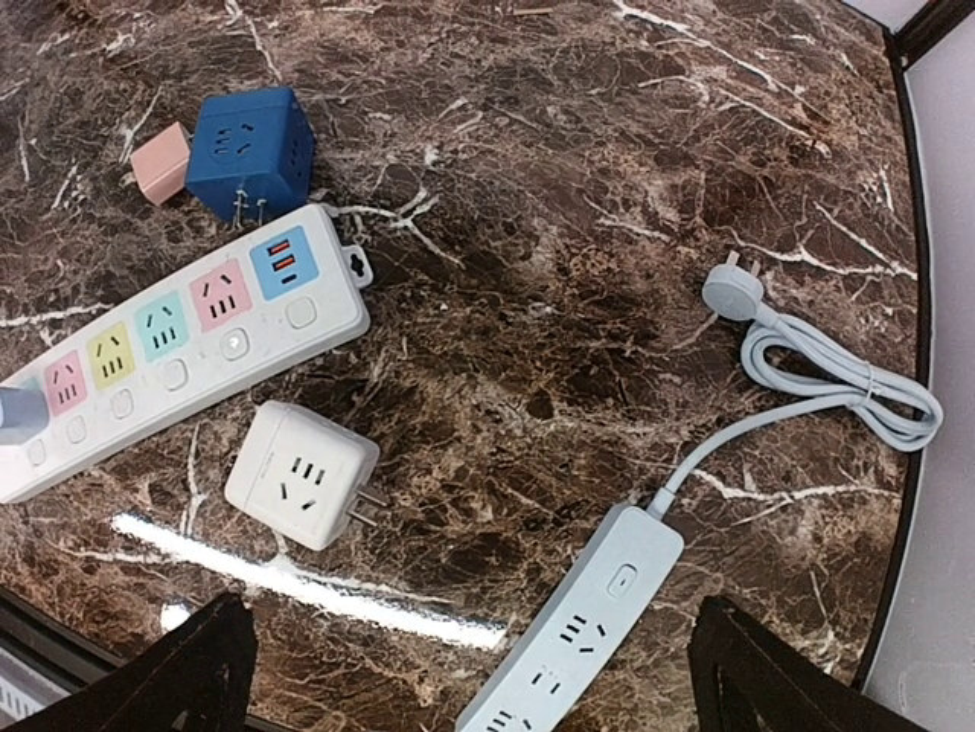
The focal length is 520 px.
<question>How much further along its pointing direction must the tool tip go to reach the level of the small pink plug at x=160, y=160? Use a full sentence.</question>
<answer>In the pointing direction, the distance still to close between the jaws and the small pink plug at x=160, y=160 is 24.9 cm.</answer>
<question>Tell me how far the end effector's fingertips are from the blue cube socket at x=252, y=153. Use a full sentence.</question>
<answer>Right now, the blue cube socket at x=252, y=153 is 25.7 cm from the gripper tips.</answer>
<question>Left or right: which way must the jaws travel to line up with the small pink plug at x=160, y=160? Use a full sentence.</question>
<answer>The side of the gripper that the small pink plug at x=160, y=160 is on is the left.</answer>
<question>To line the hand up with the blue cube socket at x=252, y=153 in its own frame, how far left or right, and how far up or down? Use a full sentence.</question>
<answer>The sideways and vertical offset from the gripper's axis to the blue cube socket at x=252, y=153 is 12.0 cm left and 8.4 cm up.</answer>
